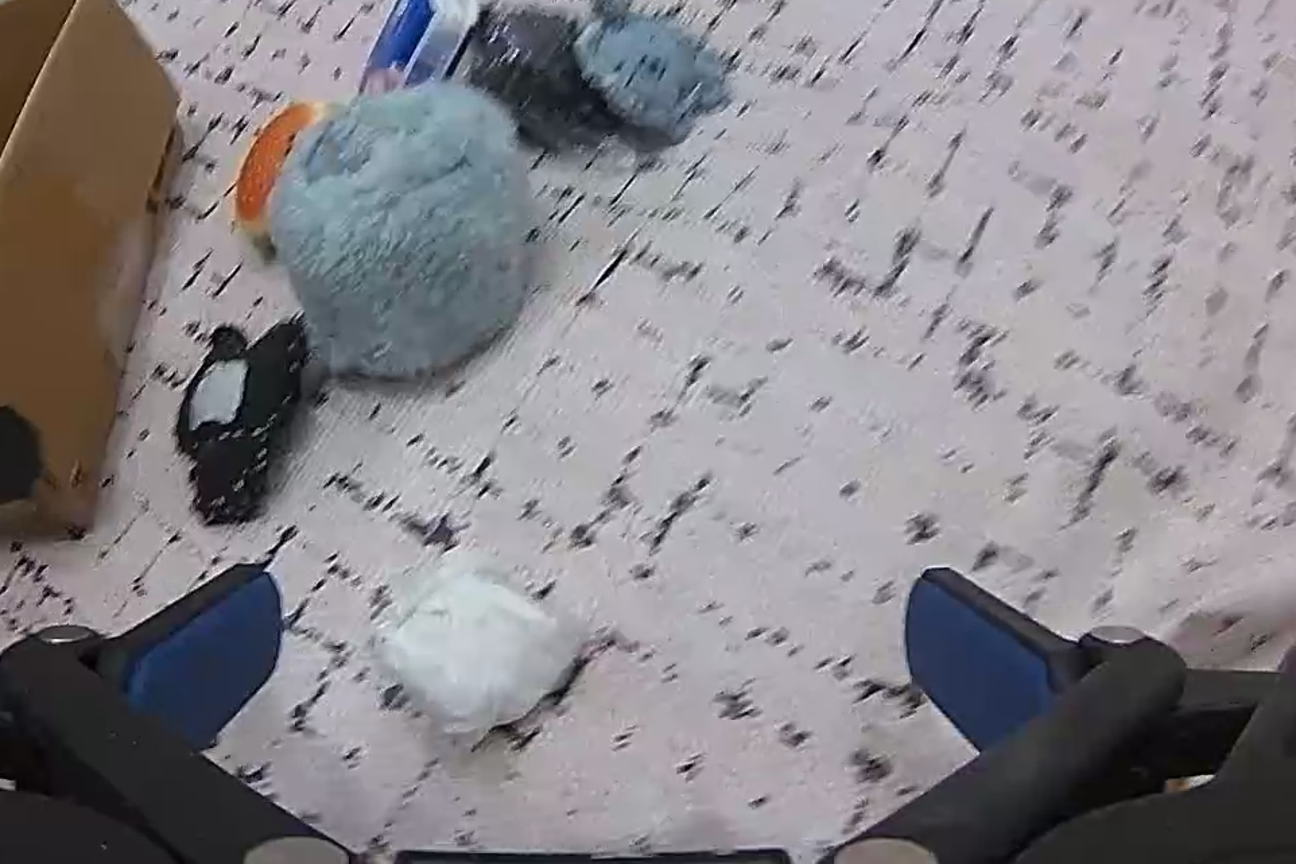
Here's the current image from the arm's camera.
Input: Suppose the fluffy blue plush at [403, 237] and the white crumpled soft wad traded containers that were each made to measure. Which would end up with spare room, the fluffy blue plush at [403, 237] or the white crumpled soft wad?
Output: The white crumpled soft wad.
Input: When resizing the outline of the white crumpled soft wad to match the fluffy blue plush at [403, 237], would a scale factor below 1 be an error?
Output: Yes.
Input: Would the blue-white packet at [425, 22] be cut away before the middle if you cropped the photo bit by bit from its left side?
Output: Yes.
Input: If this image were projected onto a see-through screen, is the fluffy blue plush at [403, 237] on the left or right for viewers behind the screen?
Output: Right.
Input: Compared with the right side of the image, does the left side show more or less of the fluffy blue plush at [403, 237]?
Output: More.
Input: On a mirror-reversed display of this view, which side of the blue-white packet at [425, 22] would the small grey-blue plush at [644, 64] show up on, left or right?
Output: Left.
